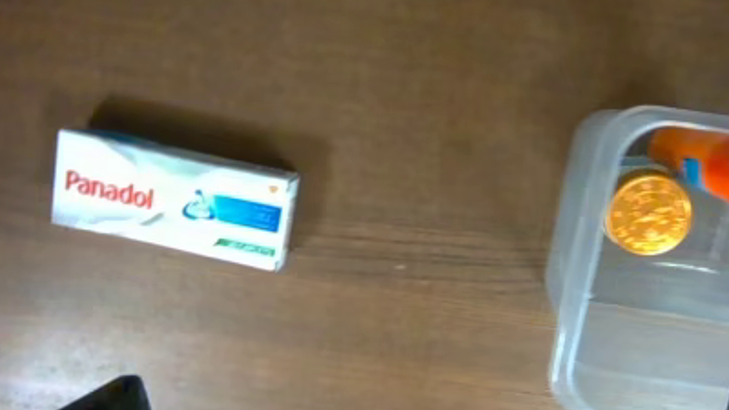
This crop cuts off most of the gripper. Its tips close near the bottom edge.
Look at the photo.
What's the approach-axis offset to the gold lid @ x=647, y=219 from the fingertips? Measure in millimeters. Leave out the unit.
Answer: 168
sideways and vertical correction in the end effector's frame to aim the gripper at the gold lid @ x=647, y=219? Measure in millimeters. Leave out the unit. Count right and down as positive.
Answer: +93, +57
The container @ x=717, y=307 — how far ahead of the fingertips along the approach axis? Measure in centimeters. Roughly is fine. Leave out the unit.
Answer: 21
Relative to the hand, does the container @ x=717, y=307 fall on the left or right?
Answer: right
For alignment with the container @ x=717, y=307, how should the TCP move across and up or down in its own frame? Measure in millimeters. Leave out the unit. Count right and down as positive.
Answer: +157, +135
